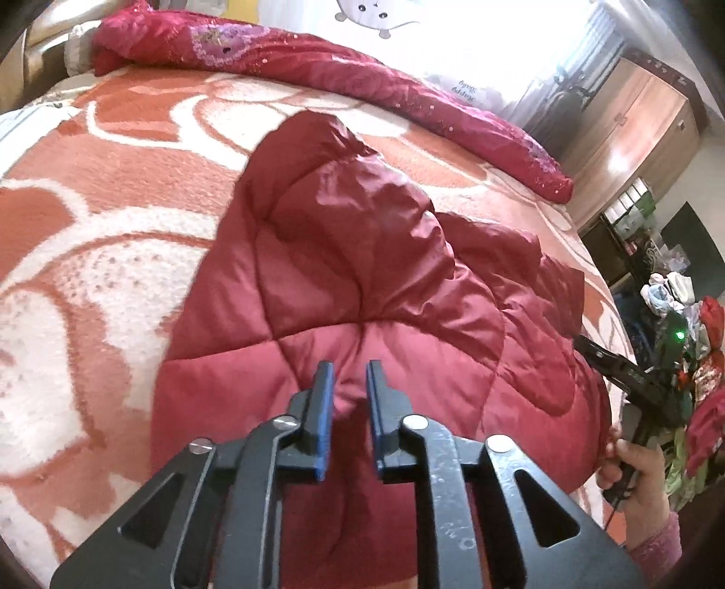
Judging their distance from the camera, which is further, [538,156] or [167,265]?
[538,156]

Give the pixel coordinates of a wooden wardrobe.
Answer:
(635, 136)

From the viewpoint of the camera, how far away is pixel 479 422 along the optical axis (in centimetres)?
12.3

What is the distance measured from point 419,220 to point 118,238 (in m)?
0.276

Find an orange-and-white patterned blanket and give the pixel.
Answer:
(90, 236)

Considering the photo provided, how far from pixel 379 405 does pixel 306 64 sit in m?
0.775

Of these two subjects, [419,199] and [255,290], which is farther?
[419,199]

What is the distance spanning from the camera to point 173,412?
94 millimetres

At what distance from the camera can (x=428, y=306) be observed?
0.517 feet

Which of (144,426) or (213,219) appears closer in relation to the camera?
(144,426)

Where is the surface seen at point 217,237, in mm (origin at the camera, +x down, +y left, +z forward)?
(-36, 79, 153)

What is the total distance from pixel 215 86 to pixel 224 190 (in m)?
0.396

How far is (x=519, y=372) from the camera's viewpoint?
0.495ft

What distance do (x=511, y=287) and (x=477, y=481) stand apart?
0.173m

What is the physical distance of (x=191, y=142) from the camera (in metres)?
0.311

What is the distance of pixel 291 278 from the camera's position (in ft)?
0.472

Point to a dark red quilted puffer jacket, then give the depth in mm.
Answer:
(363, 290), 151 mm

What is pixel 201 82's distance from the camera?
430mm

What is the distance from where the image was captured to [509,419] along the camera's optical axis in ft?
0.422

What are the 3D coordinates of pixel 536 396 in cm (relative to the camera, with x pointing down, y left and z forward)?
(6.6, -12.3, 14.5)
